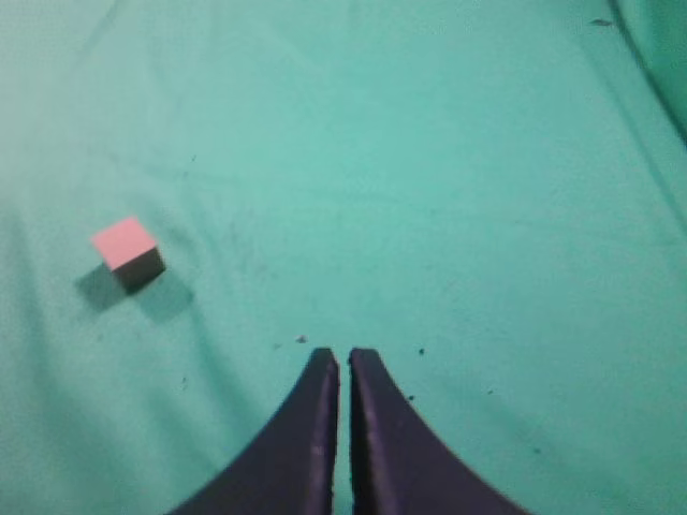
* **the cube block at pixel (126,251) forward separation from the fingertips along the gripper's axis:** 7.5 in
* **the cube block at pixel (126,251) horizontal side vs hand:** left
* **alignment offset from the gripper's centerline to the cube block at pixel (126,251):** 5.0 in left and 2.6 in down
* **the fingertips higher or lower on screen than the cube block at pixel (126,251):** lower
